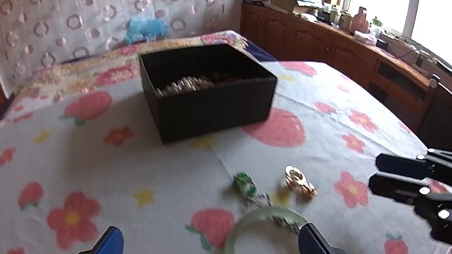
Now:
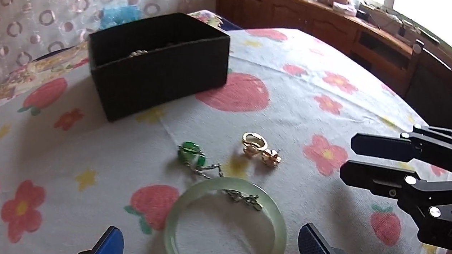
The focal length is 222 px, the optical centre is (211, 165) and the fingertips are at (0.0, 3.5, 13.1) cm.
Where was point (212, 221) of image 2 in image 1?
[263, 242]
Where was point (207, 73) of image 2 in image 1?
[254, 109]
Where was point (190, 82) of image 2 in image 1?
[239, 116]
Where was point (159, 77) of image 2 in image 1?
[215, 109]
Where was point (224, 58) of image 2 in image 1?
[270, 97]
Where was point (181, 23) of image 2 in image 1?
[230, 58]
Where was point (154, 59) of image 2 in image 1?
[212, 94]
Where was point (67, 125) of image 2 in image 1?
[118, 142]
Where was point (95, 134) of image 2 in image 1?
[149, 155]
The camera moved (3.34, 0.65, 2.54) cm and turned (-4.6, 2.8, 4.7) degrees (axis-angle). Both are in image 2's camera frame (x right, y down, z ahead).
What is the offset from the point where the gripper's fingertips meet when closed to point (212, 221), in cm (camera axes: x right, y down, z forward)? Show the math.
In image 1: (263, 242)
Lens distortion: small
Corrected for the turn = (263, 242) rotated by (4.6, -2.8, -4.7) degrees = (256, 218)
Disparity in x = 256 − 212 = 44 px
Pixels from centre = 256 − 211 = 45 px
Depth = (focal length × move right − pixels from centre × move ahead) / disparity = (222 × 3.34 − 45 × 2.54) / 44 = (741.48 − 114.3) / 44 = 627.18 / 44 = 14.3 cm
Right of the camera = (x − centre x) × depth / focal length = (212 − 211) × 14.3 / 222 = 0.1 cm
Down from the camera = (y − centre y) × depth / focal length = (221 − 165) × 14.3 / 222 = 3.6 cm
From the fingertips = (right, down, depth) − fingertips = (0.1, 3.6, 14.3) − (0.0, 3.5, 13.1) = (0.1, 0.1, 1.2) cm
Would closing now pinch that exact spot? maybe
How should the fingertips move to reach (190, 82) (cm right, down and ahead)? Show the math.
In image 1: (239, 116)
Lens distortion: small
Corrected for the turn = (239, 116) rotated by (4.6, -2.8, -4.7) degrees = (224, 95)
Disparity in x = 224 − 190 = 34 px
Pixels from centre = 224 − 211 = 13 px
Depth = (focal length × move right − pixels from centre × move ahead) / disparity = (222 × 3.34 − 13 × 2.54) / 34 = (741.48 − 33.02) / 34 = 708.46 / 34 = 20.8 cm
Right of the camera ≈ -2.1 cm
Down from the camera ≈ -8.2 cm
From the fingertips = (right, down, depth) − fingertips = (-2.1, -8.2, 20.8) − (0.0, 3.5, 13.1) = (-2.1, -11.7, 7.7) cm
Would closing now pinch that exact spot? no
